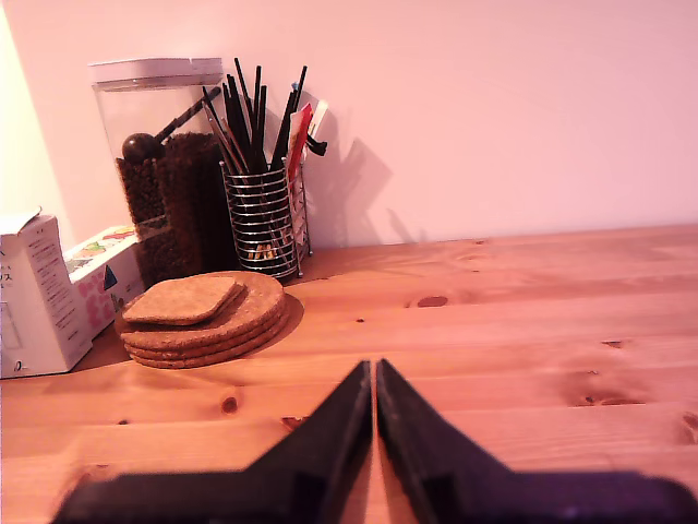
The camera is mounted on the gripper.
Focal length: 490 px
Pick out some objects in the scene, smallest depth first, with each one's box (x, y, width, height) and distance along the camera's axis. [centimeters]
1. white cardboard box: [0, 209, 92, 169], 44.3 cm
2. round cork trivet: [130, 311, 160, 58], 44.7 cm
3. round cork trivet: [124, 308, 162, 52], 44.9 cm
4. round cork trivet: [121, 272, 164, 78], 49.5 cm
5. red packet: [287, 104, 26, 79], 52.5 cm
6. white cardboard box: [64, 226, 80, 112], 52.6 cm
7. metal wire utensil holder: [220, 163, 92, 115], 56.3 cm

